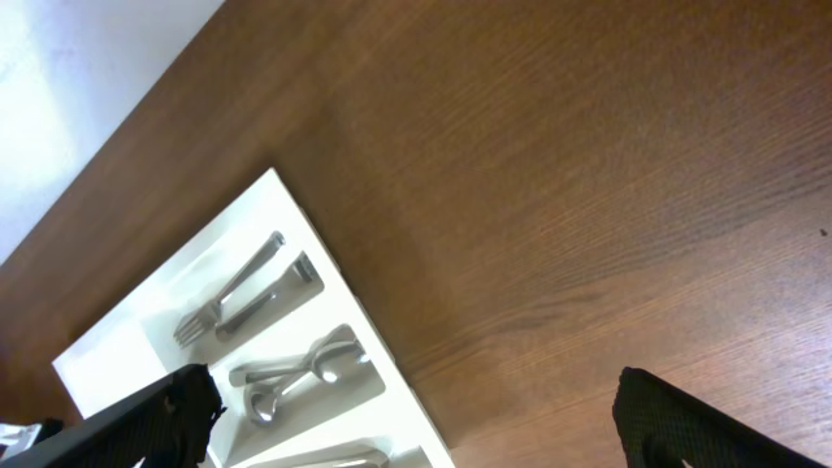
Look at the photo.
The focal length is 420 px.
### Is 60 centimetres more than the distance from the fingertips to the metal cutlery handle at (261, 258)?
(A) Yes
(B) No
A

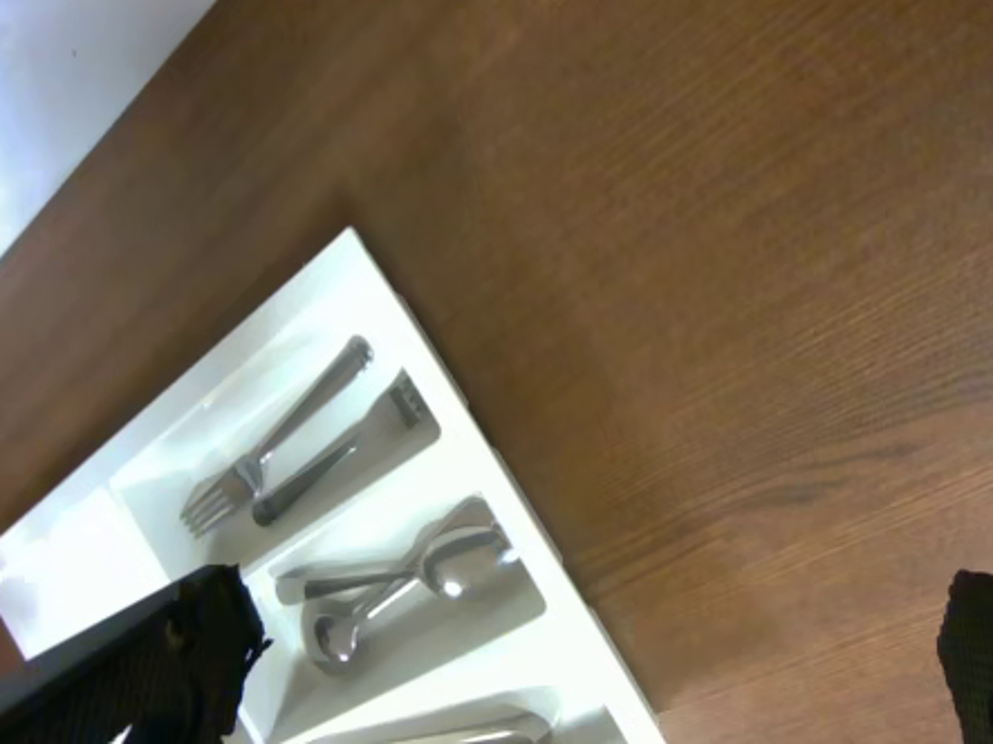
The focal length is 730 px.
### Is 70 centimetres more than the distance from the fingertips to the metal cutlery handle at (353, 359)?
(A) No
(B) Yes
B

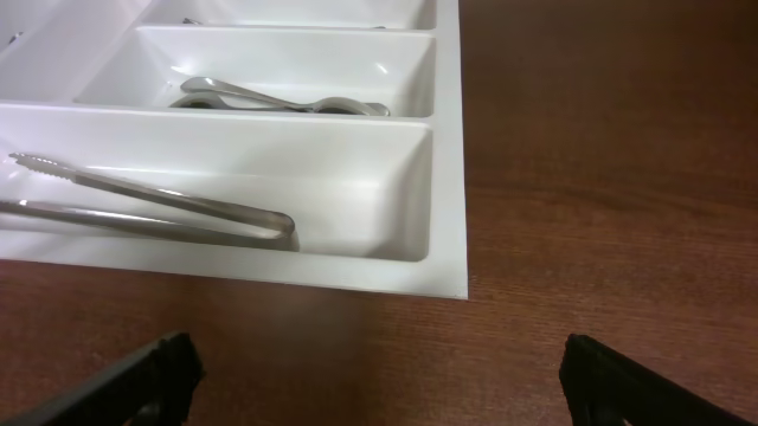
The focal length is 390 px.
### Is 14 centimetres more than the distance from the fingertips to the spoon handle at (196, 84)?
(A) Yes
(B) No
B

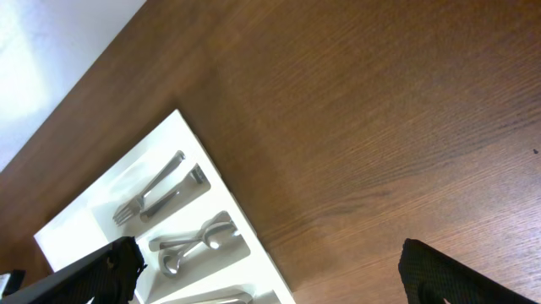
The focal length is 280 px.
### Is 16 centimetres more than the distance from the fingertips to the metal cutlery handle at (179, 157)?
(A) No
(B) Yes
A

